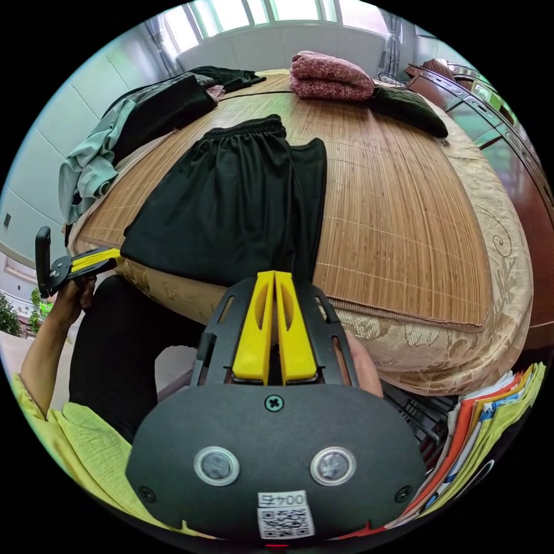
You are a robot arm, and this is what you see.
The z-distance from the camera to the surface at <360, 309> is 21 centimetres.
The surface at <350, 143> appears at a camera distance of 31 centimetres.
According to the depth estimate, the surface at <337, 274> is 23 centimetres from the camera.
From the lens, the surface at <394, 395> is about 44 centimetres away.
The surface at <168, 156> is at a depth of 40 centimetres.
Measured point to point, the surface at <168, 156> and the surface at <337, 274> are 68 centimetres apart.
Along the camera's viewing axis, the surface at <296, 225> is 24 centimetres out.
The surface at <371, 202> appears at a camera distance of 26 centimetres.
